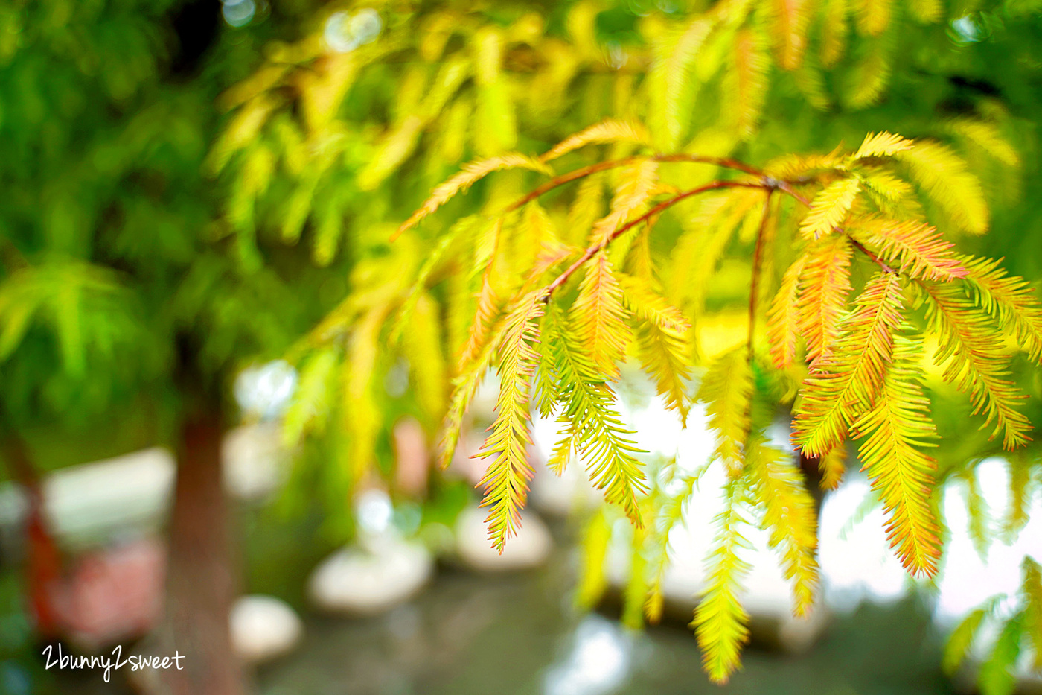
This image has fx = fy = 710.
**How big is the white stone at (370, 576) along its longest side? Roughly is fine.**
It's 0.5 metres long.

